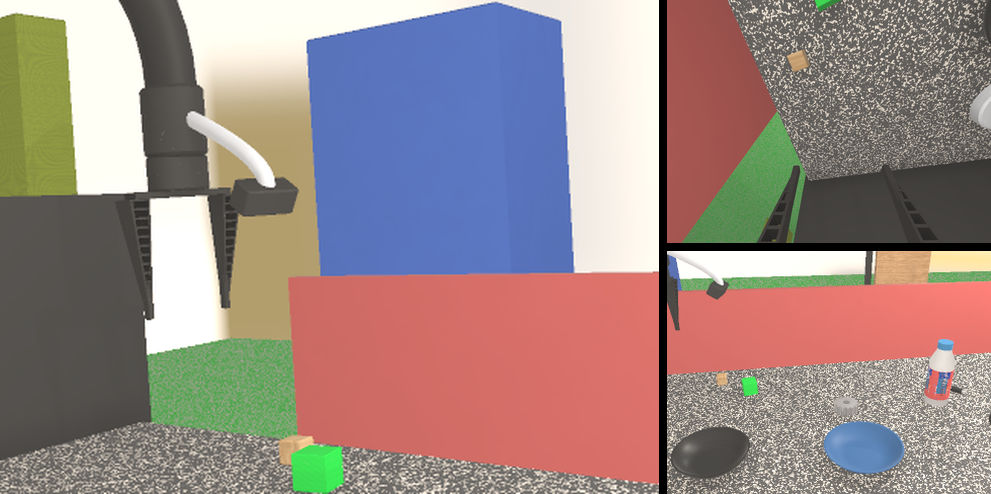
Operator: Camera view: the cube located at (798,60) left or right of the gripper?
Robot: Left.
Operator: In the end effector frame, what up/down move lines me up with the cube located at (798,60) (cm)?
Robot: 7.5 cm up.
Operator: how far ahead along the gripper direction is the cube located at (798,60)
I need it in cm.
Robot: 11.4 cm.
